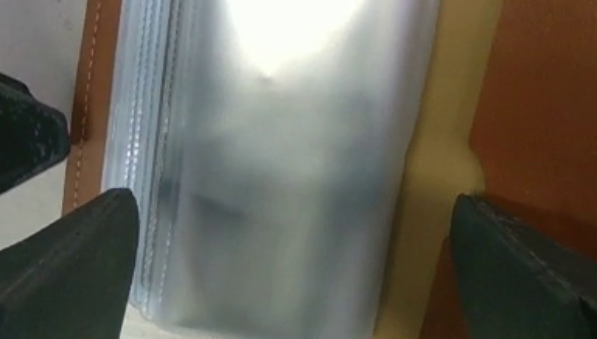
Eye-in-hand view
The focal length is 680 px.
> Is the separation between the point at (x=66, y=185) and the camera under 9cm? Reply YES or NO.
NO.
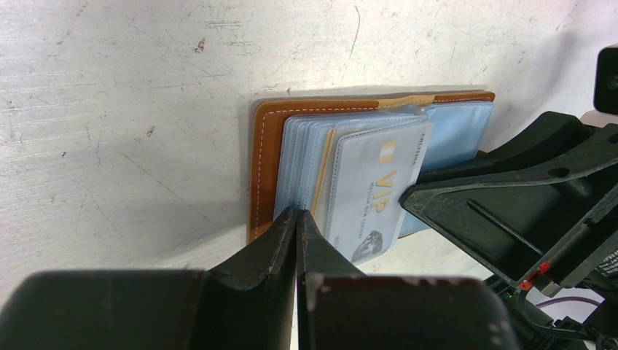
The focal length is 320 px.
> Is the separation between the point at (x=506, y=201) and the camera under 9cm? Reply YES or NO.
NO.
